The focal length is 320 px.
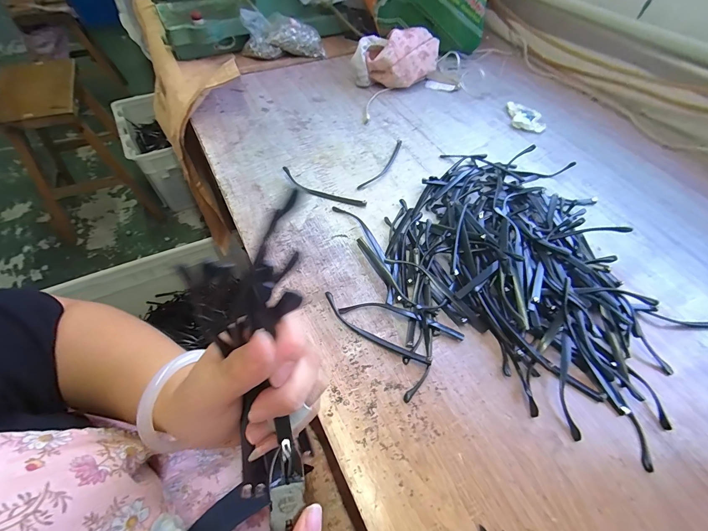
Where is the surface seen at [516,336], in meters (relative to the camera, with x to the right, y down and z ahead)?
(0.171, 0.074, 0.337)

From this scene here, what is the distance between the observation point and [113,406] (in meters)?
0.241

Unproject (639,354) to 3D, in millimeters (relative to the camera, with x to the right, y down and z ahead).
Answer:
(310, 96, 347)

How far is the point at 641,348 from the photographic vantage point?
0.350 m

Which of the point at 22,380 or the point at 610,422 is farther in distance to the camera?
the point at 610,422

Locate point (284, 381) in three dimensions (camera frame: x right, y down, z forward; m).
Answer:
(-0.034, 0.056, 0.155)

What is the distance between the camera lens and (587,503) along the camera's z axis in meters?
0.270

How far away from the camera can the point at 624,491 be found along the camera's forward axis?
0.277 meters

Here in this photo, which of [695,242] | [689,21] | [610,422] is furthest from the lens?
[689,21]

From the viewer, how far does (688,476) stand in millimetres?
284

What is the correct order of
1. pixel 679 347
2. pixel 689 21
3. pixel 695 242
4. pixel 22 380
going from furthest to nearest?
pixel 689 21 → pixel 695 242 → pixel 679 347 → pixel 22 380

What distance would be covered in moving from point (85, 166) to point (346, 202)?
187.6 cm

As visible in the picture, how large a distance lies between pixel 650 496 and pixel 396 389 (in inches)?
9.03

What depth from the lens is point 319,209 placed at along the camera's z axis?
1.497ft

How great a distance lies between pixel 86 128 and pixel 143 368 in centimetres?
121.2

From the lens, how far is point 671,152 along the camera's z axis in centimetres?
56.8

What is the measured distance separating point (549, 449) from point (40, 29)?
237.9cm

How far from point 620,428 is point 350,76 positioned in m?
0.734

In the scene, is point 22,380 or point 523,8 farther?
point 523,8

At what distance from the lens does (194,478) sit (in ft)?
0.957

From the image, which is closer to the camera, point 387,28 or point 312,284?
point 312,284

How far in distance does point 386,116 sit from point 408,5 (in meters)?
0.258

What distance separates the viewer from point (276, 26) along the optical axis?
0.675 meters
